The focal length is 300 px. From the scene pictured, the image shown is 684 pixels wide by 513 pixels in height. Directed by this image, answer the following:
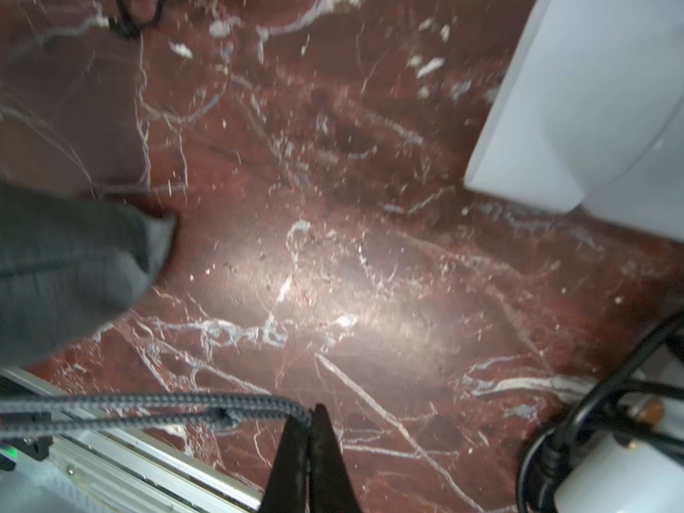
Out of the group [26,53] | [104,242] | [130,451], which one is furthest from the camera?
[130,451]

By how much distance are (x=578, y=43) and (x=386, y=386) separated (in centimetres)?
17.9

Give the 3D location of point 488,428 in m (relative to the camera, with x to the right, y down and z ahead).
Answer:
(0.088, 0.098, 0.196)

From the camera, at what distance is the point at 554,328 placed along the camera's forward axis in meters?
0.17

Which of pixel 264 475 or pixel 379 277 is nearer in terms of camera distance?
pixel 379 277

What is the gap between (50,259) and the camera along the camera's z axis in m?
0.13

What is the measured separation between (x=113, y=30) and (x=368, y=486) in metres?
0.34

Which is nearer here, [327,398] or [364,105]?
[364,105]

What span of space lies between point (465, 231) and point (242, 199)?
13.3 centimetres

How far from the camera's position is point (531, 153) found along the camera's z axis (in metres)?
0.12

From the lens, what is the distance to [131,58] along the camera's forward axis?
0.17m

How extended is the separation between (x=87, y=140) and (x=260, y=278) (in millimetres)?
158

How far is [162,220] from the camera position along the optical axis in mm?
194

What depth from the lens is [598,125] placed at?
0.347 ft

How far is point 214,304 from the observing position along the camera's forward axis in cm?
20.7

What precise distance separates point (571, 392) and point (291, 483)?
0.18 metres

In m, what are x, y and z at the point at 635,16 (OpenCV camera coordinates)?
(0.088, -0.068, 0.100)

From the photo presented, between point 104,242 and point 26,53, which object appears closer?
point 104,242

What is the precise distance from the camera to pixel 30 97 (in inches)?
7.44

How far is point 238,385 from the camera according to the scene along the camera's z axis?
8.73 inches

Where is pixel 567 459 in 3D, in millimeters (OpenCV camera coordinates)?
(117, 100, 175)

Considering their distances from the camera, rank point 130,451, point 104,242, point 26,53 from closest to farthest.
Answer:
point 104,242 → point 26,53 → point 130,451

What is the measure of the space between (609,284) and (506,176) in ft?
0.29
